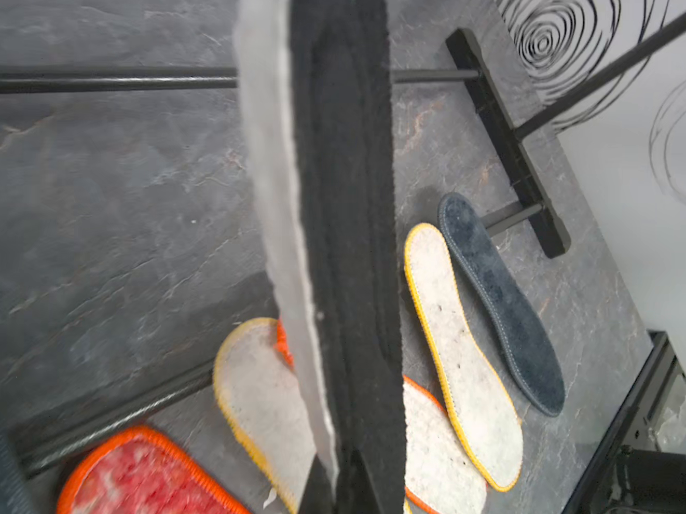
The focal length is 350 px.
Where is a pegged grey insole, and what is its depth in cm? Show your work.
Position in the image: (527, 350)
Endpoints: (450, 193), (558, 414)
Size in pixels = sqrt((558 - 450)^2 + (414 - 193)^2) = 246 px
Physical size ≈ 25.4 cm
Depth = focal length * physical size / size in pixels = 350 * 25.4 / 246 = 36.1 cm
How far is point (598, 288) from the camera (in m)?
0.518
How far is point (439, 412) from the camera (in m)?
0.296
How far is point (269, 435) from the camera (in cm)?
20.9
